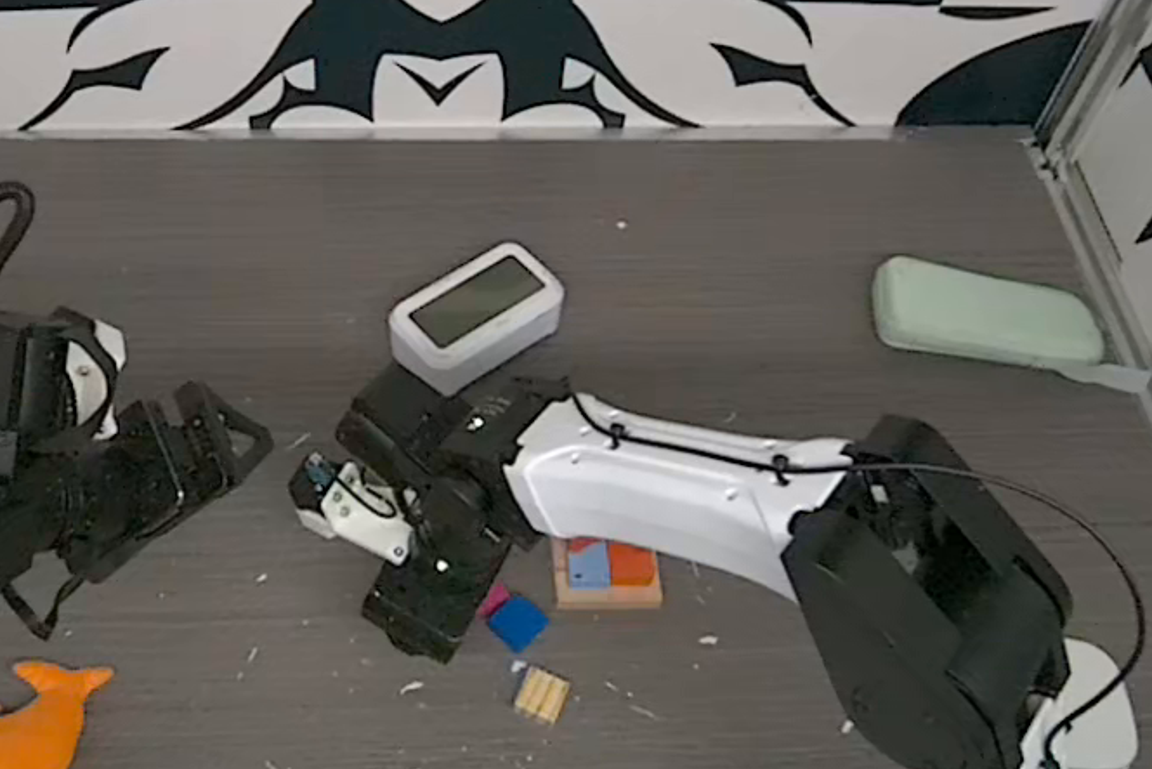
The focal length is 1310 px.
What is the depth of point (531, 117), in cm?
127.9
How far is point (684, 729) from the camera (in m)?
0.886
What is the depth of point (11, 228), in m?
0.715
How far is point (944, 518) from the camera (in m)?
0.549
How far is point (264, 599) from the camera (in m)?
0.949
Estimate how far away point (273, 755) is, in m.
0.871
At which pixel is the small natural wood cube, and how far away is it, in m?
(540, 695), 0.883 m
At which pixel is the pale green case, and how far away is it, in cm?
(922, 306), 108.3 cm
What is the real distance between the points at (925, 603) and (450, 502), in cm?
24.6
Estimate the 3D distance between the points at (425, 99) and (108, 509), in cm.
64.6
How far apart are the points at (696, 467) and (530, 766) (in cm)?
35.8
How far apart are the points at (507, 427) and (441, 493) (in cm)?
5.1
